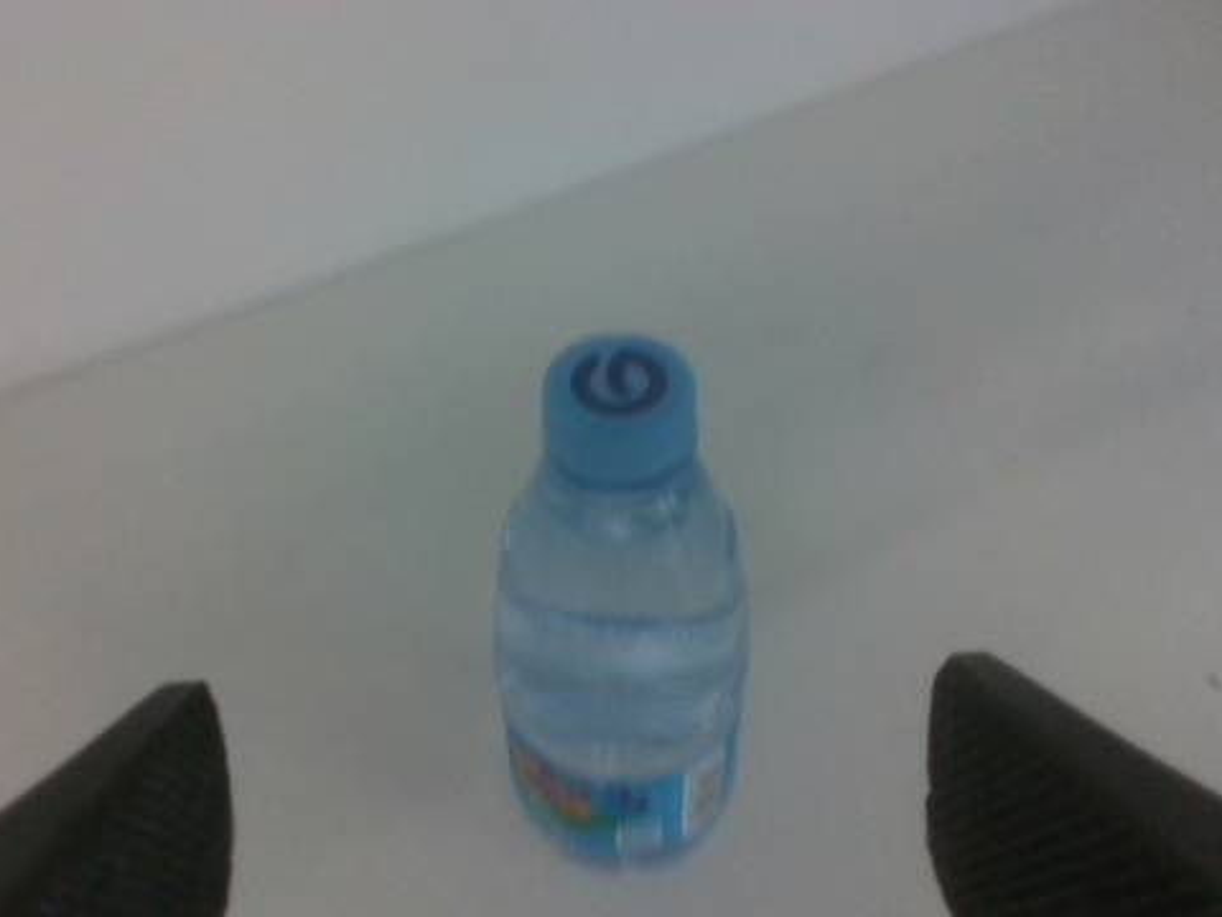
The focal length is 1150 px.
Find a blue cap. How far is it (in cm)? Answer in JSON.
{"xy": [619, 385], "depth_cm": 22.9}
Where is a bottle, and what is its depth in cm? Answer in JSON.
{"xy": [619, 615], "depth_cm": 24.4}
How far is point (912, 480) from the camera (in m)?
0.432
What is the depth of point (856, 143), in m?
0.603
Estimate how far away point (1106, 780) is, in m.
0.089
